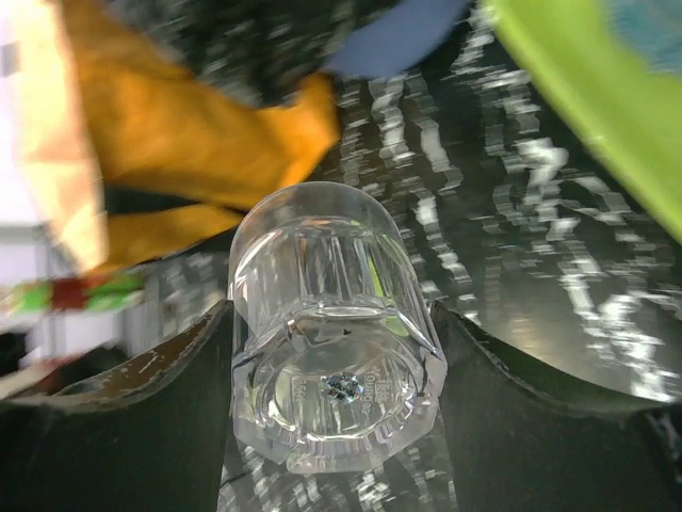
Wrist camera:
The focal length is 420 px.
camera range to the spot at (124, 440)	6.3 cm
3D distance between the spot at (237, 387) and the spot at (92, 105)	35.8 cm
point-to-point distance the spot at (124, 440)–the spot at (420, 214)	41.4 cm
viewer distance to the spot at (564, 217)	35.5 cm
dist the spot at (564, 217) to the spot at (78, 173)	46.4 cm
which farther the spot at (237, 387) or the spot at (78, 173)	the spot at (78, 173)
range to the spot at (420, 214)	45.3 cm
